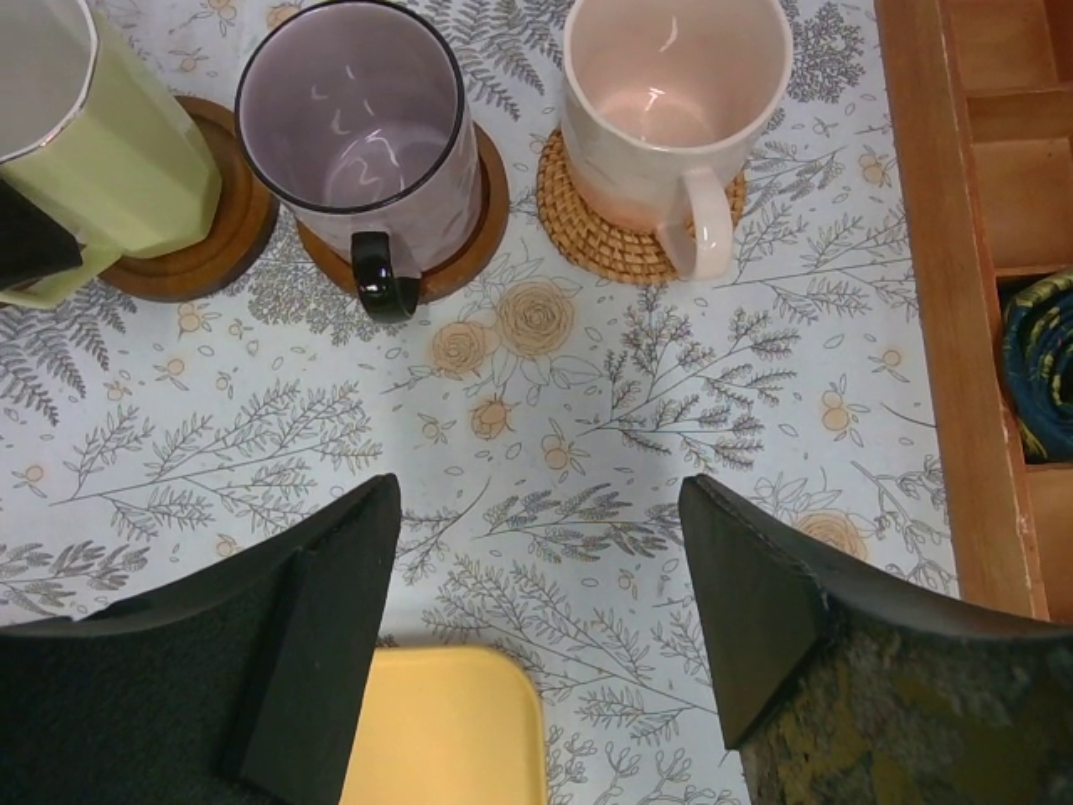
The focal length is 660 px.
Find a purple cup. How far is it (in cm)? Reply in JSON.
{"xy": [347, 135], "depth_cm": 31.1}
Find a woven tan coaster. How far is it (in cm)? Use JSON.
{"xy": [587, 228], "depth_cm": 33.1}
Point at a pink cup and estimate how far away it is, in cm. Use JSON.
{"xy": [671, 94], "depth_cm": 32.0}
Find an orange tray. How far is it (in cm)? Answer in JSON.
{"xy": [931, 252], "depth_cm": 31.5}
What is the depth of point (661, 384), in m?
0.326
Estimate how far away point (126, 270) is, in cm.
33.0
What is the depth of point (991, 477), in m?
0.282
